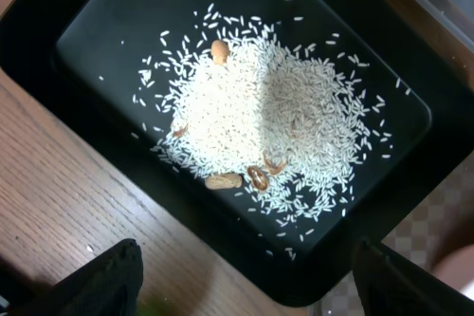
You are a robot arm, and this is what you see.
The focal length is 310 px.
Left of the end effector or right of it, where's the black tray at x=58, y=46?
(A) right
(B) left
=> (B) left
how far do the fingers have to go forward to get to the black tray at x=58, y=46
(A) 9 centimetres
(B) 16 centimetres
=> (B) 16 centimetres
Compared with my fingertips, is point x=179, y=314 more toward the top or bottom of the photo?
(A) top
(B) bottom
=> (B) bottom
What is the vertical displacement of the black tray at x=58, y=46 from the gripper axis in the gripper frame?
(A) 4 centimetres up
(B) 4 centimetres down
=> (A) 4 centimetres up
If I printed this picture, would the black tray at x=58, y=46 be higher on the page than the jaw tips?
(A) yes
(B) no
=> (A) yes
